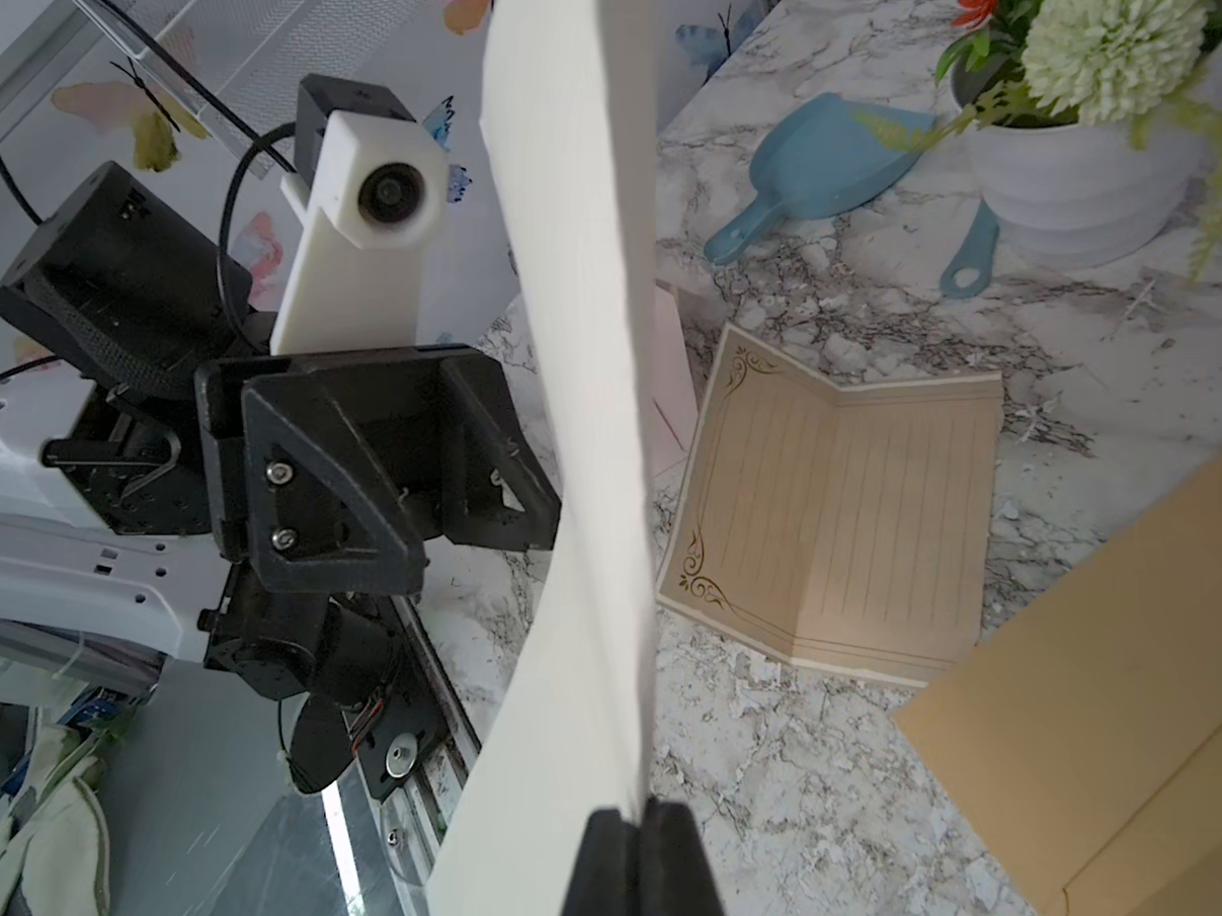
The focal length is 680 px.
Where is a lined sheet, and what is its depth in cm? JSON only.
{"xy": [830, 514], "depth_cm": 42.8}
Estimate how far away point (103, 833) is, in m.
0.624
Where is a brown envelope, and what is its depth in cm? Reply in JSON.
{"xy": [1220, 683], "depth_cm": 29.4}
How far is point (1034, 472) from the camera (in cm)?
37.8
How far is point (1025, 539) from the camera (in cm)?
36.3
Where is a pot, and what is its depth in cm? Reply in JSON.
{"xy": [1087, 176], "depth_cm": 35.3}
